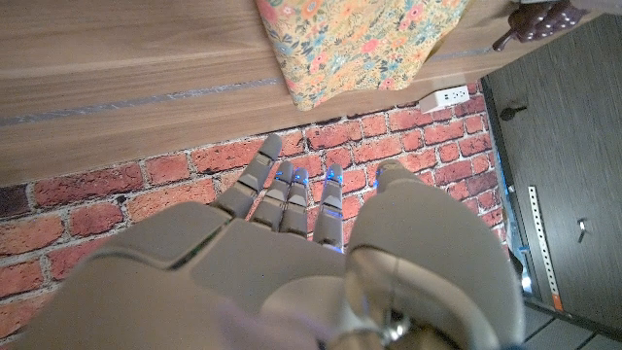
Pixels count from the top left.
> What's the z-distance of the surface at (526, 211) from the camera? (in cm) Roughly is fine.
Approximately 172 cm.
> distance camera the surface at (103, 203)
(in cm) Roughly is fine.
I'd estimate 48 cm.
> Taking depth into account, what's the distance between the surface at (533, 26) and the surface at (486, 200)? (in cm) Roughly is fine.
It's about 71 cm.
